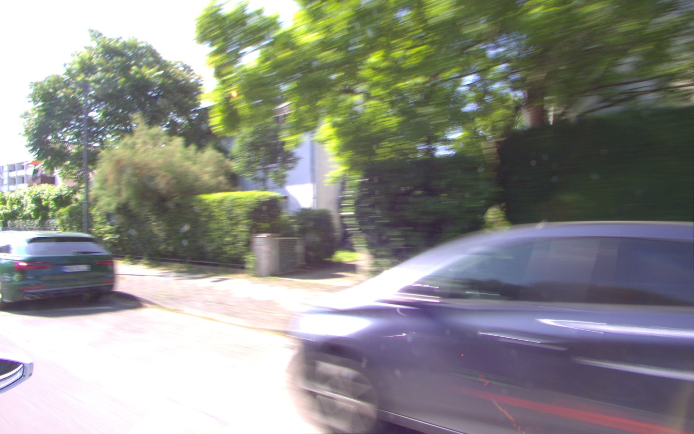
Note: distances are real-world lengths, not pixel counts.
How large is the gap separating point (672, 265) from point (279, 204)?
31.8 ft

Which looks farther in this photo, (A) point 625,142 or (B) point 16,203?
(B) point 16,203

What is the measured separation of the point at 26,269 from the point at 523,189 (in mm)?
8684

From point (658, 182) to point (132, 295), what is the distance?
32.3 feet

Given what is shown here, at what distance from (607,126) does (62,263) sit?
9678 mm

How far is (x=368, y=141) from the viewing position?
7.49 metres

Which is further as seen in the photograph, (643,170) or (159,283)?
(159,283)

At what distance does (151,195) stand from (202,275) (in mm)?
4023

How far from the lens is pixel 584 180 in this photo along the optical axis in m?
5.77

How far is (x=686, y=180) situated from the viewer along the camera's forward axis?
509 centimetres

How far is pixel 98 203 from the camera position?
15592mm

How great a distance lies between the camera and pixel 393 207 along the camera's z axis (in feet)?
25.5

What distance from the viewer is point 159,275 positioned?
10222 millimetres

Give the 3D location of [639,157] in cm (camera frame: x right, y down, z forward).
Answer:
(442, -96, 538)

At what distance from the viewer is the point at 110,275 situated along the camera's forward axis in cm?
732

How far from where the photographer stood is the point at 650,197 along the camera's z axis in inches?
207

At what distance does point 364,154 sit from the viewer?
7421 millimetres

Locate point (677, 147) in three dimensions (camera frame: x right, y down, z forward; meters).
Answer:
(4.75, -1.05, 5.10)

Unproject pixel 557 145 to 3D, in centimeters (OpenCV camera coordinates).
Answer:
(354, -126, 598)

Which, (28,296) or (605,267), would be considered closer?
(605,267)

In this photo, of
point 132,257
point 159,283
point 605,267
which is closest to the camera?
point 605,267

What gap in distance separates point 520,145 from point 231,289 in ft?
21.9

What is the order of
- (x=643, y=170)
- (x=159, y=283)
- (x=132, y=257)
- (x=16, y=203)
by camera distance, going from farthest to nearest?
(x=16, y=203) → (x=132, y=257) → (x=159, y=283) → (x=643, y=170)
